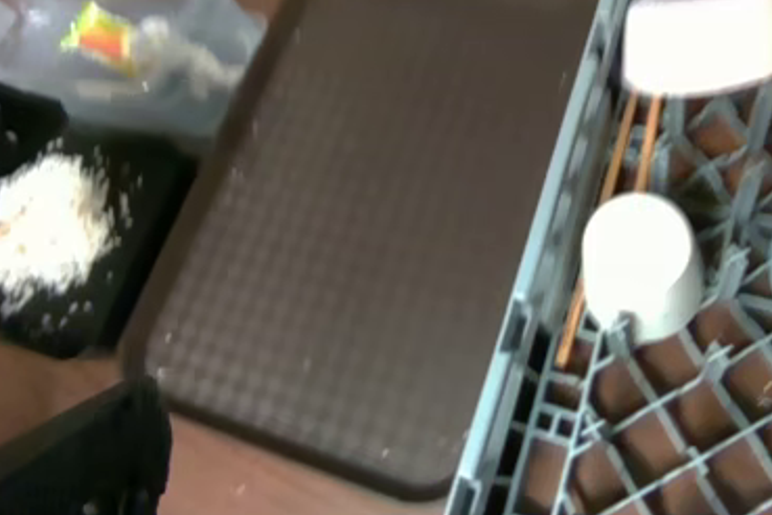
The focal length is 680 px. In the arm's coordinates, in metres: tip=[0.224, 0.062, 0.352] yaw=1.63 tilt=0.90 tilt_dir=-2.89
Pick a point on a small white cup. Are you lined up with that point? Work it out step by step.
Small white cup: at (643, 256)
Where the gripper would land if lowered vertically: (624, 491)
Error right in the picture: about 0.023 m
Error up in the picture: about 0.112 m
Picture right, in the arm's axes = (cos(yaw), sin(yaw)) = (cos(1.63), sin(1.63)) = (-0.059, 0.998)
Picture up, in the arm's axes = (-sin(yaw), cos(yaw)) = (-0.998, -0.059)
Move = error right * picture right + error up * picture up = 0.023 * (-0.059, 0.998) + 0.112 * (-0.998, -0.059) = (-0.113, 0.016) m
New position = tip + move = (0.224, 0.062) + (-0.113, 0.016) = (0.111, 0.078) m
Distance to move = sqrt((-0.113)^2 + 0.016^2) = 0.114 m
Lined up (within 0.02 m)? 0.114 >= 0.02, so no
